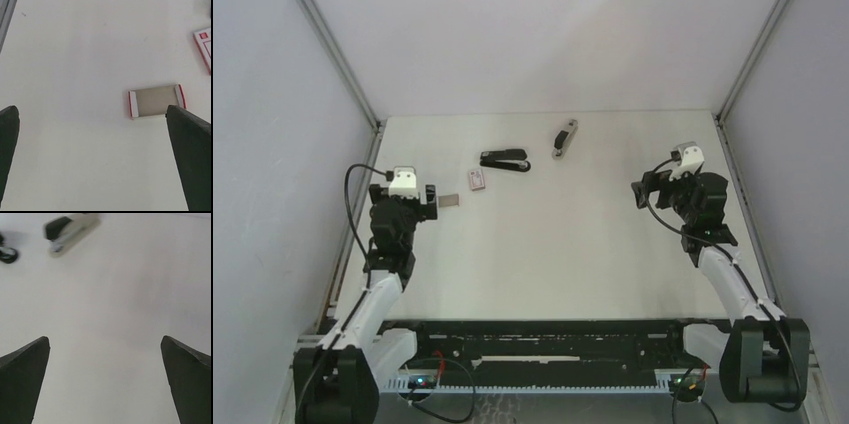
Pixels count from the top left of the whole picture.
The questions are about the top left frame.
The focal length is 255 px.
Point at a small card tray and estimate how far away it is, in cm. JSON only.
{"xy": [157, 101], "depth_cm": 32.7}
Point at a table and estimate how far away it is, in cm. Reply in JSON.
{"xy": [80, 10], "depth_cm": 43.9}
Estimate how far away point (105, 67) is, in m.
0.372
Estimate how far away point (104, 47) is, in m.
0.390
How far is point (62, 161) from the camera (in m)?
0.316
